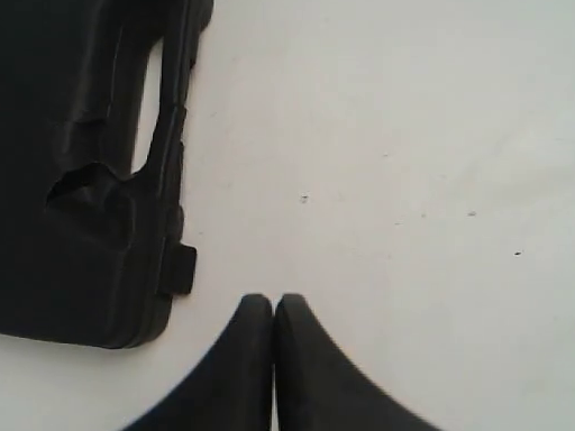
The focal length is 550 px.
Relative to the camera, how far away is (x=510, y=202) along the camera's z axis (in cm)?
28.2

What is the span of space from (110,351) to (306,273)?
0.402 feet

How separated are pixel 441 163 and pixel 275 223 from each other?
0.308 ft

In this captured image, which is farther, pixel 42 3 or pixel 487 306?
pixel 42 3

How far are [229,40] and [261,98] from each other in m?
0.043

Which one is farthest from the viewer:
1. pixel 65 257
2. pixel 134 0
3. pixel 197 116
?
pixel 197 116

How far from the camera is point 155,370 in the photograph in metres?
0.308

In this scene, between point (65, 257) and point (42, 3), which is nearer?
point (65, 257)

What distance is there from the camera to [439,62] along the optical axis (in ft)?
0.994

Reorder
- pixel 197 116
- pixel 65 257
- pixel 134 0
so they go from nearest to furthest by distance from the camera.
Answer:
pixel 65 257, pixel 134 0, pixel 197 116

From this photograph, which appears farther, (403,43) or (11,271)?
(403,43)

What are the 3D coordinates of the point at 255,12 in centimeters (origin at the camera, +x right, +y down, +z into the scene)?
(-1.9, -12.2, 33.3)

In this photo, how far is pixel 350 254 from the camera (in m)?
0.295

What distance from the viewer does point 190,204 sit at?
321 mm

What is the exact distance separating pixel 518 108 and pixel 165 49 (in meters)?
0.187

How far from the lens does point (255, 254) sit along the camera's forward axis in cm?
30.7

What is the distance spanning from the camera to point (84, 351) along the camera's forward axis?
319mm

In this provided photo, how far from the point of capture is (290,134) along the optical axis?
31.5cm

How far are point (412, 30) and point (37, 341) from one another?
0.921 feet

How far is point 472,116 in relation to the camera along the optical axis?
0.964ft

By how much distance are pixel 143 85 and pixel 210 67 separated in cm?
4.3

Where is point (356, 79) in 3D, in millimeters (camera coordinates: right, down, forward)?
(38, -76, 312)

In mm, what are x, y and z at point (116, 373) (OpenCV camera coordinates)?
(-98, 90, 313)
